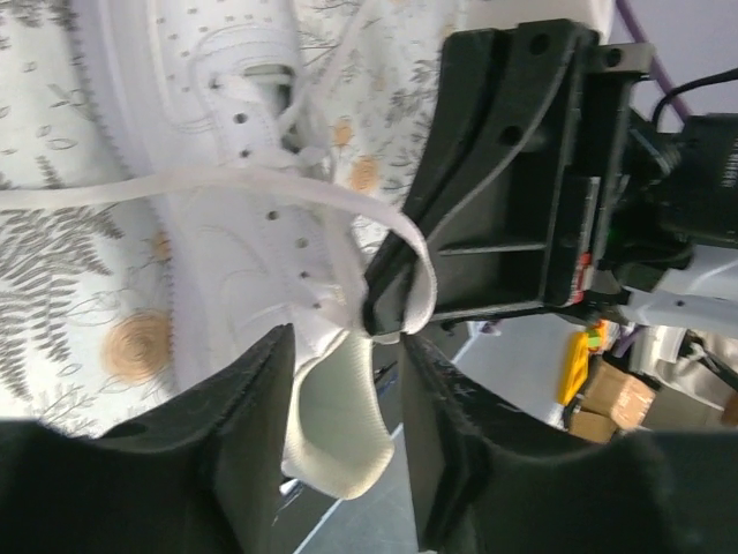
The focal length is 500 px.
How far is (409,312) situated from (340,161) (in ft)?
0.66

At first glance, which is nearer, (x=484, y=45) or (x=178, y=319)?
(x=484, y=45)

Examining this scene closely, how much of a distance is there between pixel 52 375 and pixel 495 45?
0.24 meters

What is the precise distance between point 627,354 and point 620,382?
199.8cm

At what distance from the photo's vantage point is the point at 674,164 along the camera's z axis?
22.9 cm

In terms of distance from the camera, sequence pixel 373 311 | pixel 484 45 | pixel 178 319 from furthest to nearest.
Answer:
1. pixel 178 319
2. pixel 484 45
3. pixel 373 311

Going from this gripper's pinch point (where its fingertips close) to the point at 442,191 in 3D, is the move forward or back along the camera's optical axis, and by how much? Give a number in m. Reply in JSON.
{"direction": "forward", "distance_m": 0.021}

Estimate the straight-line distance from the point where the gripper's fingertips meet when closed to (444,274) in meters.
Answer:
0.05

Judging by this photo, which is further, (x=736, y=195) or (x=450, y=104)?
(x=736, y=195)

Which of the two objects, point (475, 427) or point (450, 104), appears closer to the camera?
point (475, 427)

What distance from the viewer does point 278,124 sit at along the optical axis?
7.80 inches

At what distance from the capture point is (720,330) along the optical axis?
37.6 centimetres

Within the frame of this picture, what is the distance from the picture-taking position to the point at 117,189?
0.23 meters

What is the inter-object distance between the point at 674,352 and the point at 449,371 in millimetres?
1638

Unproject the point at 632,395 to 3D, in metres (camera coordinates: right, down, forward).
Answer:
(1.728, 0.777, 3.272)

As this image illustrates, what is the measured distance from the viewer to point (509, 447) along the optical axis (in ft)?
0.22

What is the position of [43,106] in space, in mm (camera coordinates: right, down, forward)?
(-134, -70, 199)

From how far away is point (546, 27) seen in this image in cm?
17.0

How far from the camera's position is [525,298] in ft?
0.62

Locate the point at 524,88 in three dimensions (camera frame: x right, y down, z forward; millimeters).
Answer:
(52, -64, 169)

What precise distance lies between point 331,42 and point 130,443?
293 mm

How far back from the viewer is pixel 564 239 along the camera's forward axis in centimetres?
18.4

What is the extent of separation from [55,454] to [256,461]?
0.06 meters

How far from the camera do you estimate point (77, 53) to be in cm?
20.4

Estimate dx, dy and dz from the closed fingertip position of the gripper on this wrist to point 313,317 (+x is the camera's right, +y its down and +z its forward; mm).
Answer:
(-16, -4, 47)

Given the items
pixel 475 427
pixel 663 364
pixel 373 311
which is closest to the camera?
pixel 475 427

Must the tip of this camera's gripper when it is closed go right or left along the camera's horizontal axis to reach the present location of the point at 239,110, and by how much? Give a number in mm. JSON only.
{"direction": "left", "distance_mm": 43}
